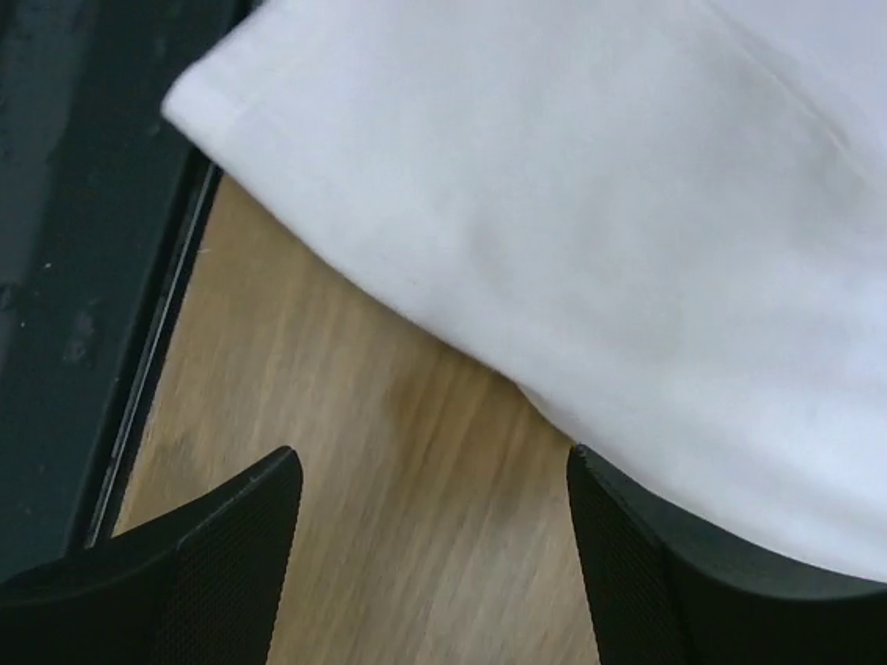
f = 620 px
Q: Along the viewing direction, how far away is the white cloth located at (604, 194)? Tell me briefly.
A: About 18.5 centimetres from the camera.
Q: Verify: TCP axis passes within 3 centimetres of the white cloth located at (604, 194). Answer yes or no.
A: No
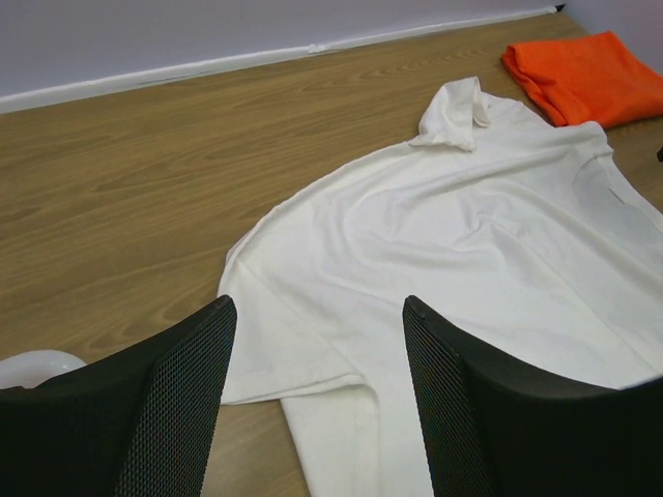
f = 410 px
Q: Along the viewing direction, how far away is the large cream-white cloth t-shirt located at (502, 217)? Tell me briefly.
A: About 48.9 centimetres from the camera.
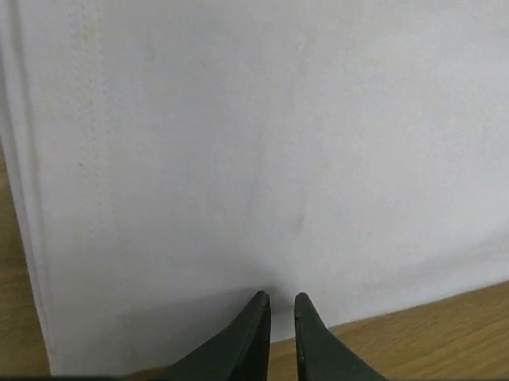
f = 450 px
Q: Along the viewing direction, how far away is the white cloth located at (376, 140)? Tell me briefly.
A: About 14.9 centimetres from the camera.
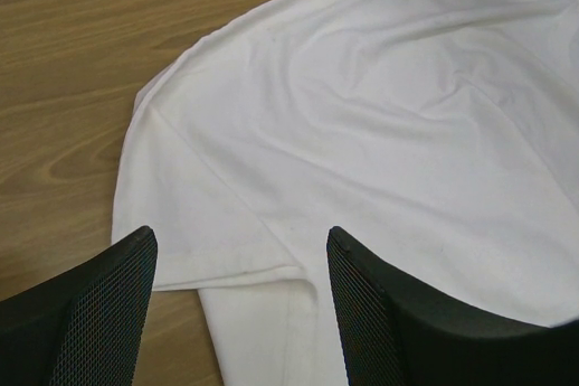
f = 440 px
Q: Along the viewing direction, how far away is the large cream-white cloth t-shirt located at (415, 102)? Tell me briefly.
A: About 39.4 centimetres from the camera.
